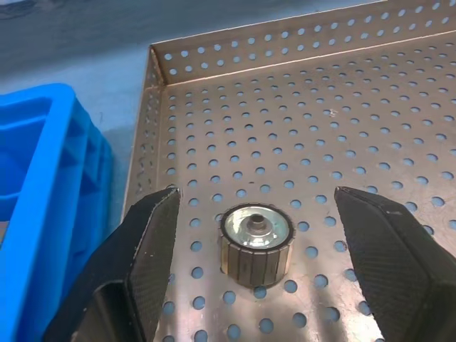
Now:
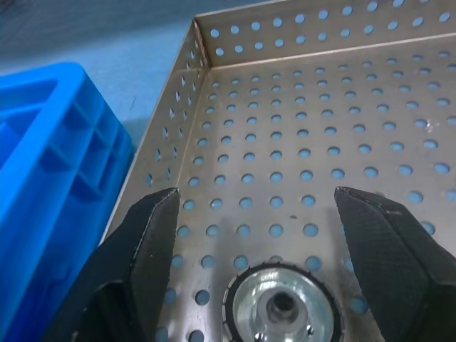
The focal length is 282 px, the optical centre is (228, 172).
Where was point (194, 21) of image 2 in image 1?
[150, 48]
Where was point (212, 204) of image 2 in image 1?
[189, 185]
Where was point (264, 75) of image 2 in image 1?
[212, 88]
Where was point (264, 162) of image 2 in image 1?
[224, 150]
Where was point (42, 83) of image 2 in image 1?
[33, 102]
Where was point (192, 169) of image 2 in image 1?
[167, 163]
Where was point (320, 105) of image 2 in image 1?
[259, 106]
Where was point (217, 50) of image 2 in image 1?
[171, 71]
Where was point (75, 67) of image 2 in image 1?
[65, 87]
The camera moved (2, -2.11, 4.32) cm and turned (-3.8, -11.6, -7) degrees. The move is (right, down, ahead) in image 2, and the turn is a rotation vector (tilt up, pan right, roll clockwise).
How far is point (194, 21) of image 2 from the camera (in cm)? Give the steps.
Same point in image 1: (150, 48)
Lens distortion: small
Without the rotation = (150, 48) rotated by (3.8, 11.6, 7) degrees = (224, 24)
Shift in x = 224 − 194 = 30 px
Pixels from centre = 224 − 228 = -4 px
Depth = (focal length × move right − pixels from centre × move ahead) / shift = (282 × 2 − (-4) × 4.32) / 30 = (564 − (-17.28)) / 30 = 581.28 / 30 = 19.4 cm
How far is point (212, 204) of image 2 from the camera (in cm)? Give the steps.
Same point in image 1: (189, 185)
Lens distortion: small
Without the rotation = (189, 185) rotated by (3.8, 11.6, 7) degrees = (246, 165)
Shift in y = 165 − 204 = -39 px
Pixels from centre = 165 − 172 = -7 px
Depth = (focal length × move down − pixels from centre × move ahead) / shift = (282 × (-2.11) − (-7) × 4.32) / (-39) = (-595.02 − (-30.24)) / (-39) = -564.78 / (-39) = 14.5 cm
